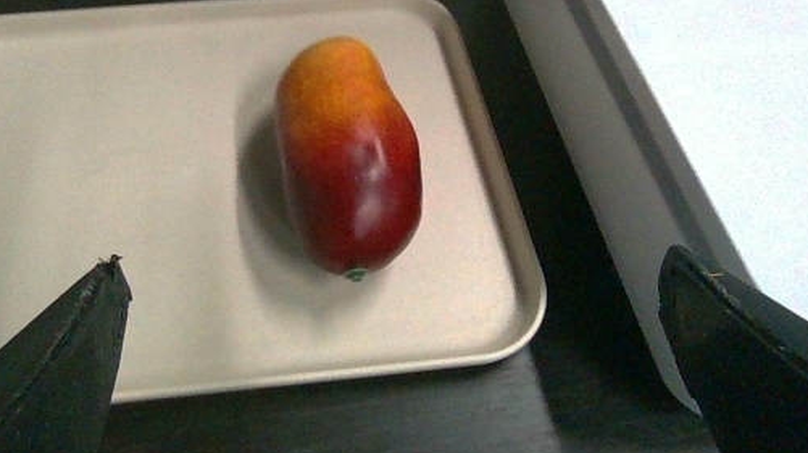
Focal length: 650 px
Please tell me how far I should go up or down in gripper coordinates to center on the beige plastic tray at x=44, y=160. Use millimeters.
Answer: down 99
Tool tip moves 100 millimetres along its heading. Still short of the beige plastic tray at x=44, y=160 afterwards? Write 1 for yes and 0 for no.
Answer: 1
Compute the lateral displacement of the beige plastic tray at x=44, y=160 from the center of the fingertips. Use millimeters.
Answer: left 149
